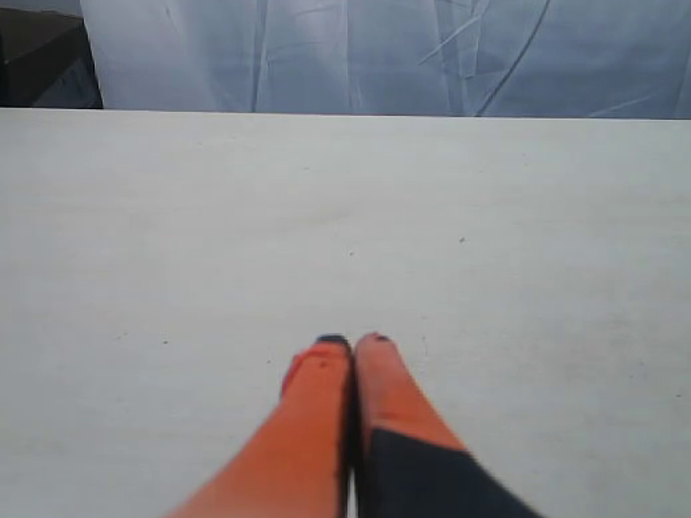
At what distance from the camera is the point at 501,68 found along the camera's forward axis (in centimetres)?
79.4

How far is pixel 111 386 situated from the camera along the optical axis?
376 millimetres

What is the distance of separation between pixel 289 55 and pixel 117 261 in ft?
1.365

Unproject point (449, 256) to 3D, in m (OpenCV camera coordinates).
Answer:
(0.076, -0.002, 0.479)

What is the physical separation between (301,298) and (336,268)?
41mm

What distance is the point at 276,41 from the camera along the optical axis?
78.0 cm

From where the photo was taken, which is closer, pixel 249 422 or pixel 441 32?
pixel 249 422

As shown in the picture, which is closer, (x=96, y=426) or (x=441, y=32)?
(x=96, y=426)

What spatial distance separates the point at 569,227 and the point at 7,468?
15.96 inches

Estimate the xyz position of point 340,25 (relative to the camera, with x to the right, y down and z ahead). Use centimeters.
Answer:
(-0.6, -28.0, 76.9)

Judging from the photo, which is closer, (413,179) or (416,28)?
(413,179)

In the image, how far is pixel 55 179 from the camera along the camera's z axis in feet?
1.871

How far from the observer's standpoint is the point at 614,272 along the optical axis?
46.5cm

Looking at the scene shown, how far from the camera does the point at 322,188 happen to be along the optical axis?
561 millimetres

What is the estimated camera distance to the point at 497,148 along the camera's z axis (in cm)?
62.9

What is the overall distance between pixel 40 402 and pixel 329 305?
0.574ft

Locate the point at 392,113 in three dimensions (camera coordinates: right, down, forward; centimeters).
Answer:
(6.0, -18.7, 83.4)

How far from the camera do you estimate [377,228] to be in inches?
20.09

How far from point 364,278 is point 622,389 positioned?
0.174 meters

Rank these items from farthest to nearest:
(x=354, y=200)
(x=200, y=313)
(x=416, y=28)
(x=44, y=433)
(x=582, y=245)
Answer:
(x=416, y=28) → (x=354, y=200) → (x=582, y=245) → (x=200, y=313) → (x=44, y=433)

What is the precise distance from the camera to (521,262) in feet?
1.553

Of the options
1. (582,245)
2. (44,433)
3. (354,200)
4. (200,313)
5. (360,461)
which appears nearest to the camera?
(360,461)

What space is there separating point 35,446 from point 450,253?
289 mm
